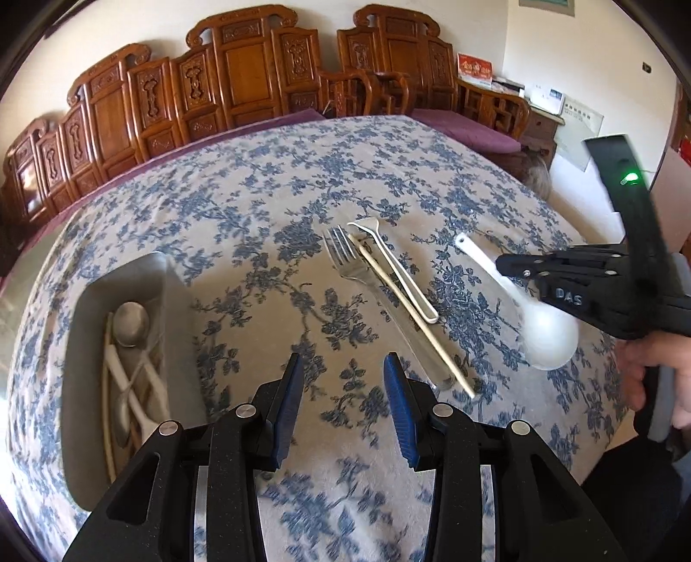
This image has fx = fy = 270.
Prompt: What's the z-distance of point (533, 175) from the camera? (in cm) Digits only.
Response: 121.2

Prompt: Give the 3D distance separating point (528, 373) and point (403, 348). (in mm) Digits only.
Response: 112

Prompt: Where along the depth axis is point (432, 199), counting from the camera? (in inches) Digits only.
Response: 12.7

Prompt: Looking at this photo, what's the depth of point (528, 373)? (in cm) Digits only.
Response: 17.3

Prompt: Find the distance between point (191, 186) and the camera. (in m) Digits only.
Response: 0.373

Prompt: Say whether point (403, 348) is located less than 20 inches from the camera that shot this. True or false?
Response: True.

